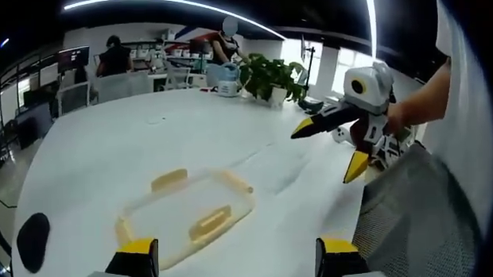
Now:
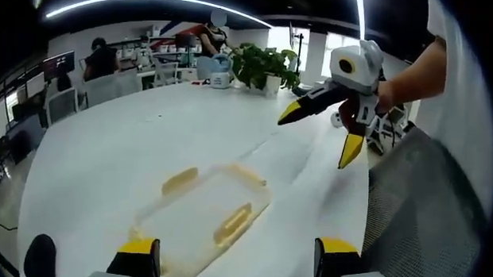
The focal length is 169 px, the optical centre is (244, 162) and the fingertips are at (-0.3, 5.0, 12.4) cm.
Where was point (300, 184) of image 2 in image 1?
[288, 194]
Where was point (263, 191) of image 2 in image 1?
[248, 198]
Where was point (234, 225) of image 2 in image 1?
[211, 225]
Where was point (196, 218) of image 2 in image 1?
[179, 216]
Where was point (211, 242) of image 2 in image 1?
[188, 239]
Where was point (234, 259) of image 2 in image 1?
[210, 257]
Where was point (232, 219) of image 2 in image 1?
[209, 218]
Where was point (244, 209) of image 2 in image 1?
[222, 210]
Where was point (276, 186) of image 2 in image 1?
[262, 194]
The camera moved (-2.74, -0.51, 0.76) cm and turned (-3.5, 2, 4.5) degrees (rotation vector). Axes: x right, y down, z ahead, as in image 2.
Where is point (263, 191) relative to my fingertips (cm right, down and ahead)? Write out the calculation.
Same point in image 1: (248, 198)
Lens distortion: small
With the camera's turn undone = (248, 198) rotated by (3.5, -2, -4.5) degrees = (244, 187)
Parallax in x = 244 - 263 = -19 px
Pixels from centre = 244 - 244 = 0 px
Depth = (focal length * move right - pixels from centre * move ahead) / parallax = (169 * (-2.74) - 0 * 0.76) / (-19) = (-463.06 - 0) / (-19) = -463.06 / (-19) = 24.4 cm
Right of the camera ~ 2.9 cm
Down from the camera ~ 4.3 cm
Offset = (right, down, depth) - fingertips = (2.9, 4.3, 24.4) - (-0.3, 5.0, 12.4) = (3.2, -0.7, 12.0) cm
Would the fingertips close on that exact spot? no
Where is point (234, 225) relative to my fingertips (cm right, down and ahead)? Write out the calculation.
Same point in image 1: (211, 225)
Lens distortion: too large to triangulate
Depth by eye ~ 16.8 cm
Right of the camera ~ -0.9 cm
Down from the camera ~ 6.7 cm
Offset = (right, down, depth) - fingertips = (-0.9, 6.7, 16.8) - (-0.3, 5.0, 12.4) = (-0.6, 1.7, 4.4) cm
Would the fingertips close on that exact spot? no
